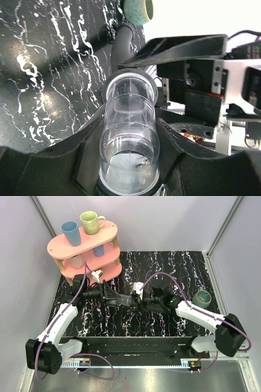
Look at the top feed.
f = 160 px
Is the surface at column 47, row 164 less than 10 cm away from where the picture was taken?
Yes.
How far do you reckon the grey collar seen at column 130, row 74 is from the surface at column 87, row 40? No need to be exact.
28 cm.
Determine whether the green mug seen at column 138, row 9 is located at a distance greater than 33 cm from the camera.
Yes.
